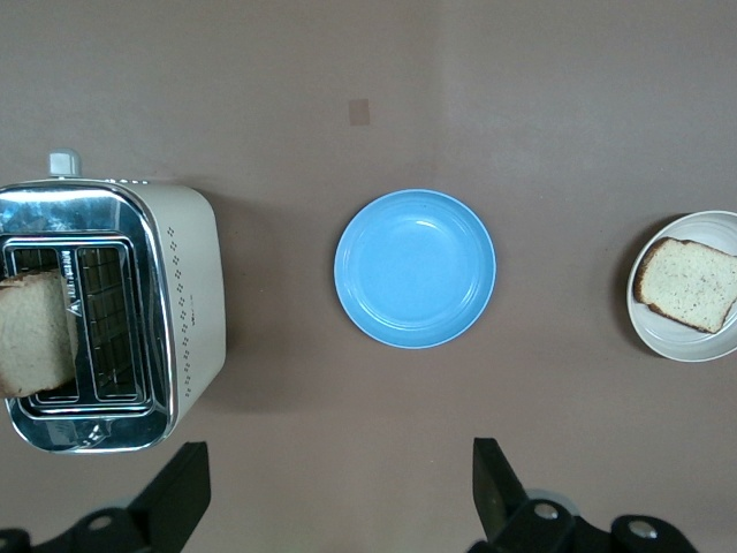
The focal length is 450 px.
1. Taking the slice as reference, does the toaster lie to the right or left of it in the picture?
left
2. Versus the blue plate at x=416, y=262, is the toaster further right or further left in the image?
left
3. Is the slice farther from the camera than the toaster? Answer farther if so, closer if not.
farther
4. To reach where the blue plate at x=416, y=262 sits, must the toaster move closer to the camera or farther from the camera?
farther
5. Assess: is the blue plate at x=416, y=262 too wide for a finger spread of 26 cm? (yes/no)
no
